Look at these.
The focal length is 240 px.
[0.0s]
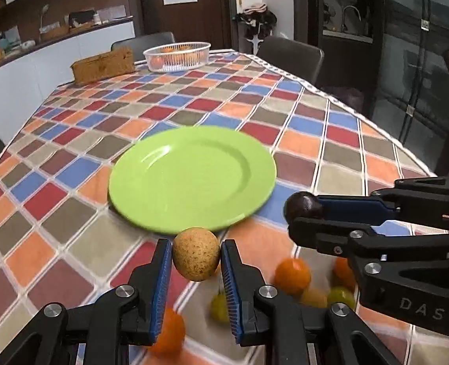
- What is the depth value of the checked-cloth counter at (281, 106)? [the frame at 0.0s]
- About 20.4 inches.
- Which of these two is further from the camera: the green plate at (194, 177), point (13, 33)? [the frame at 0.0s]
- Point (13, 33).
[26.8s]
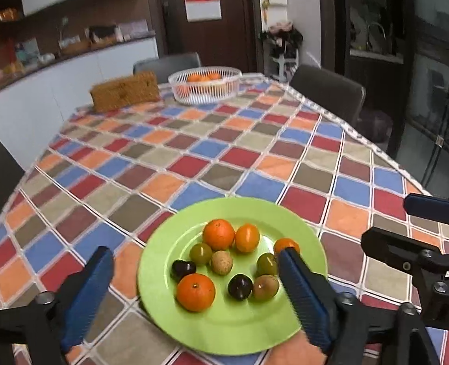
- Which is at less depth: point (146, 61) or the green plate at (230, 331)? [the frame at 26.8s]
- The green plate at (230, 331).
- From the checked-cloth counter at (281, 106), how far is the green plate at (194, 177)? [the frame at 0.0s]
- About 12.1 inches.
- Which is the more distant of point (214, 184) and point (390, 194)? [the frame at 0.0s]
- Point (214, 184).
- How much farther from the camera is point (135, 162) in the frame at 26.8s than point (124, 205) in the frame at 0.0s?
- 9.0 inches.
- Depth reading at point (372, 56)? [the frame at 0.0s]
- About 44.7 inches.
